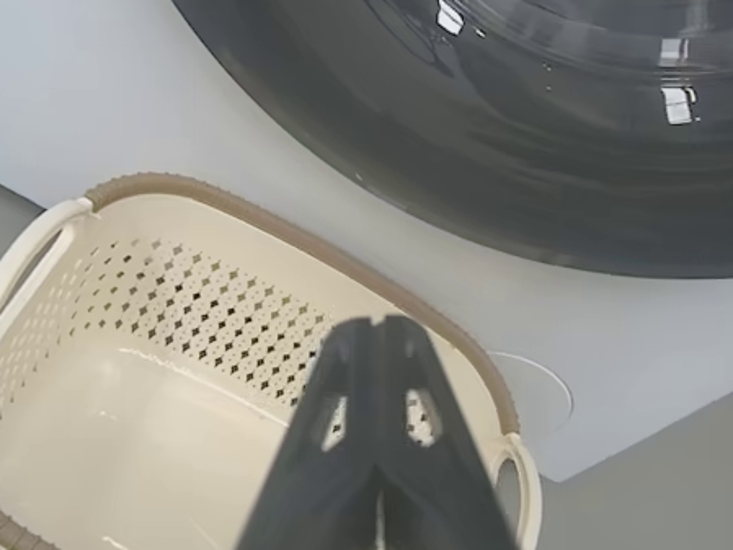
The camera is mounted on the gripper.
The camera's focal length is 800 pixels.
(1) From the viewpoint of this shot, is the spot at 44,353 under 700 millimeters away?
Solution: yes
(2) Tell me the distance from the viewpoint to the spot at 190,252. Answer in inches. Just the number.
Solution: 18
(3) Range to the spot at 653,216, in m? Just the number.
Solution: 0.35
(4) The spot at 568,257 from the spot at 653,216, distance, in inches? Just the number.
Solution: 2
